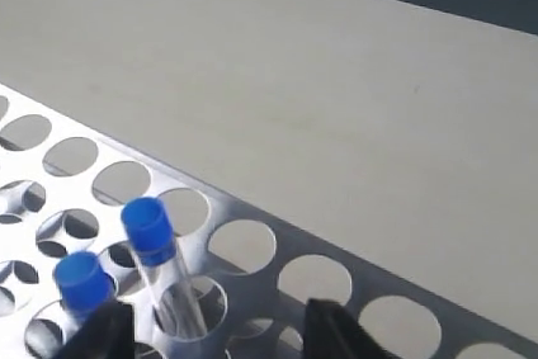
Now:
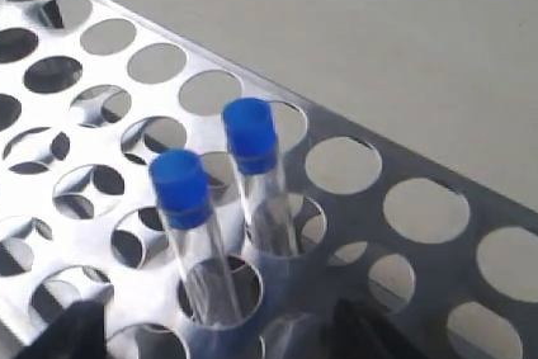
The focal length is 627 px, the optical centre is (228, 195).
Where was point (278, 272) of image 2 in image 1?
[184, 354]
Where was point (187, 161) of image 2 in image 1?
[88, 262]
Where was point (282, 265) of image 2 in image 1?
[187, 348]
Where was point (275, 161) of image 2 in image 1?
[175, 251]
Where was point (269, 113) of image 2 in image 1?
[163, 210]
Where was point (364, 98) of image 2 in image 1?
[277, 168]
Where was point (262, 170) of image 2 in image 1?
[162, 261]
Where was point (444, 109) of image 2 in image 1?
[350, 175]
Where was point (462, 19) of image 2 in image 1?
[362, 89]
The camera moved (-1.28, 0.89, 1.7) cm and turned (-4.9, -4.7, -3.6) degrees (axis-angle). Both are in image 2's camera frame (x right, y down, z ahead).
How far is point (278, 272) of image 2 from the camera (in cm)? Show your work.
In image 1: (184, 354)
Lens distortion: small
Without the rotation = (184, 354) rotated by (4.9, 4.7, 3.6) degrees = (228, 296)
Disparity in x = 228 - 278 = -50 px
Pixels from centre = 228 - 228 = 0 px
Depth = (focal length * move right - pixels from centre * move ahead) / disparity = (627 * (-1.28) - 0 * 1.7) / (-50) = (-802.56 - 0) / (-50) = -802.56 / (-50) = 16.1 cm
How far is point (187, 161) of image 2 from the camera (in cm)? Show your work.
In image 1: (88, 262)
Lens distortion: small
Without the rotation = (88, 262) rotated by (4.9, 4.7, 3.6) degrees = (140, 200)
Disparity in x = 140 - 187 = -47 px
Pixels from centre = 140 - 228 = -88 px
Depth = (focal length * move right - pixels from centre * move ahead) / disparity = (627 * (-1.28) - (-88) * 1.7) / (-47) = (-802.56 - (-149.6)) / (-47) = -652.96 / (-47) = 13.9 cm
